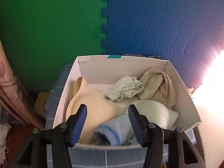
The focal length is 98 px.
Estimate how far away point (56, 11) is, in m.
0.291
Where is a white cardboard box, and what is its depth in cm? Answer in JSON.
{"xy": [184, 95], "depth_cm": 19.3}
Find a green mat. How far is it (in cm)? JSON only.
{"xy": [48, 25], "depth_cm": 33.2}
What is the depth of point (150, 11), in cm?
30.0
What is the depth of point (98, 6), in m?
0.297
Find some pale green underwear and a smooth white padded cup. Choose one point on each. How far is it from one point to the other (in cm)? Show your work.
Pale green underwear: pixel (126, 88), depth: about 27.1 cm
Smooth white padded cup: pixel (153, 113), depth: about 17.3 cm
Difference across the image: about 5.8 cm
Depth difference = 27.1 - 17.3 = 9.8 cm
Distance = sqrt(difference across the image^2 + depth difference^2) = sqrt(5.8^2 + 9.8^2) = 11.4 cm
